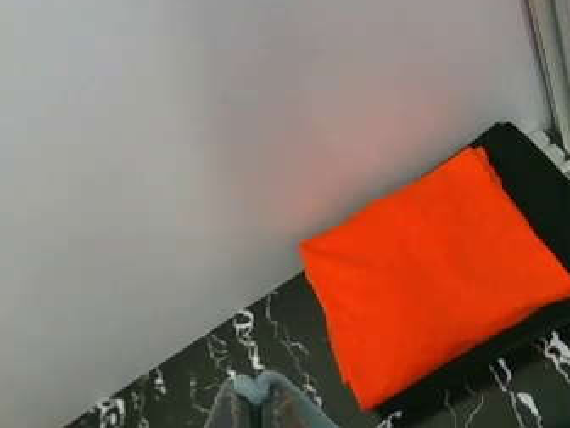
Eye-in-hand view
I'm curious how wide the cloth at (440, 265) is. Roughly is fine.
Approx. 0.22 m
